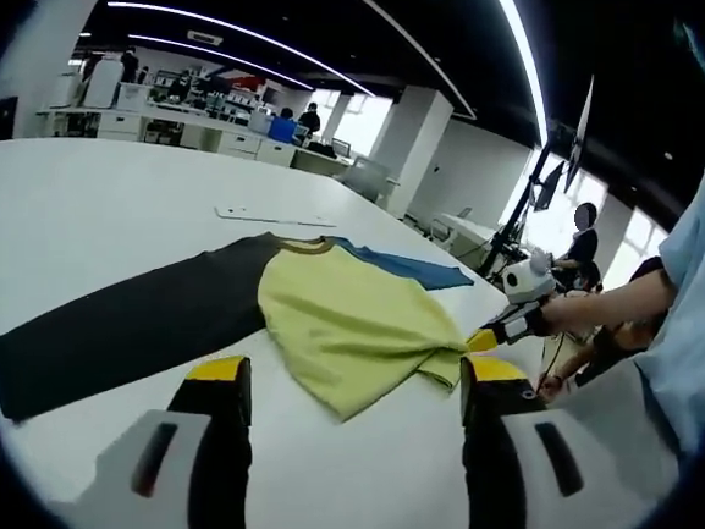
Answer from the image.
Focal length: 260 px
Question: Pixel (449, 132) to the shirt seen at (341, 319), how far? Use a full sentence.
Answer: The segment joining pixel (449, 132) and the shirt seen at (341, 319) has a length of 5.607 metres.

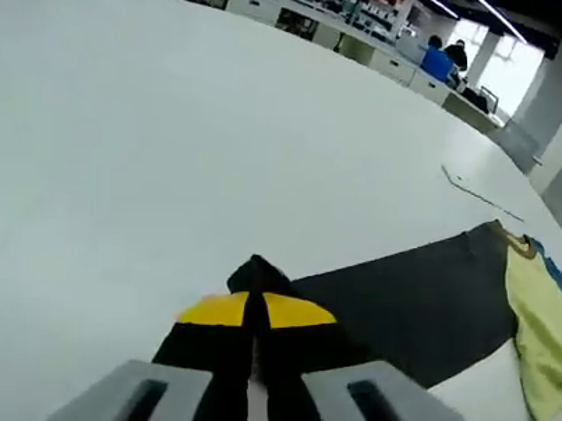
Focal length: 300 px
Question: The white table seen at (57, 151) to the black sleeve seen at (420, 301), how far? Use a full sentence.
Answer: The segment joining the white table seen at (57, 151) and the black sleeve seen at (420, 301) has a length of 0.299 metres.

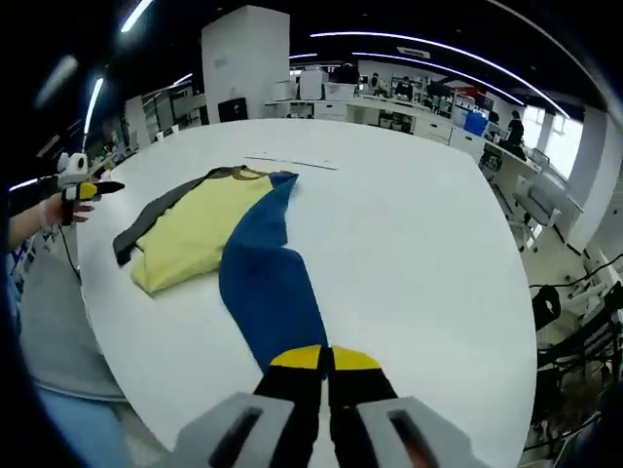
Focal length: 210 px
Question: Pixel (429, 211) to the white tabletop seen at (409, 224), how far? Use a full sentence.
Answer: The segment joining pixel (429, 211) and the white tabletop seen at (409, 224) has a length of 0.074 metres.

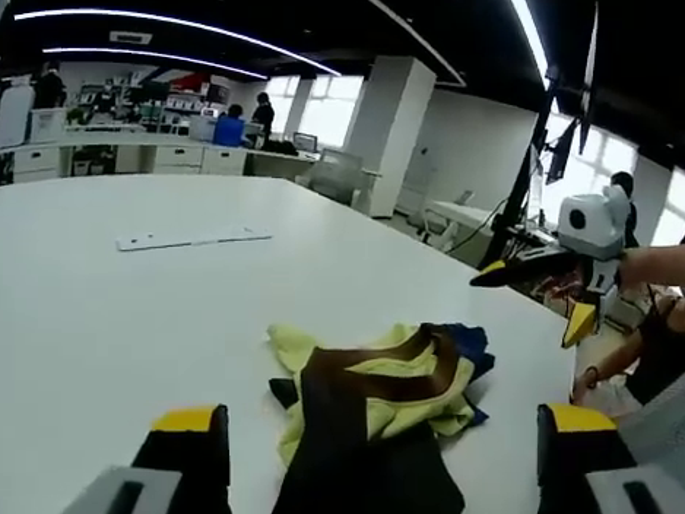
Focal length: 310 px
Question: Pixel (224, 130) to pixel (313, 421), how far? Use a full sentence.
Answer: The segment joining pixel (224, 130) and pixel (313, 421) has a length of 2.743 metres.

